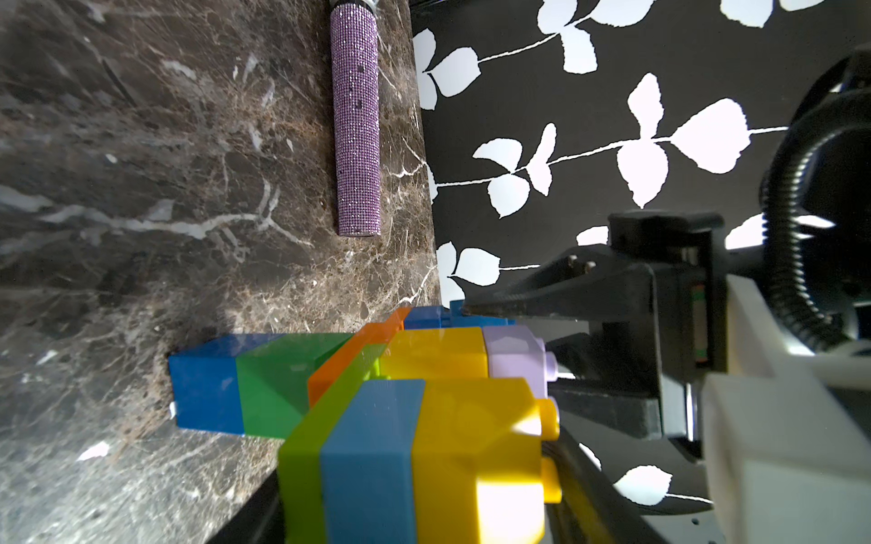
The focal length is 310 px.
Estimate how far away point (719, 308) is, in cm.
12.0
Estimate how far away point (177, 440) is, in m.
0.138
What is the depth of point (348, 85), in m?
0.256
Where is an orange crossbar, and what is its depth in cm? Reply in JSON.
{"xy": [376, 333], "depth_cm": 12.6}
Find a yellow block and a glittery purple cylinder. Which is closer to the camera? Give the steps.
Yellow block: at (428, 354), depth ~ 10.6 cm
Glittery purple cylinder: at (352, 19), depth ~ 25.6 cm
Depths: 10.6 < 25.6
Answer: yellow block
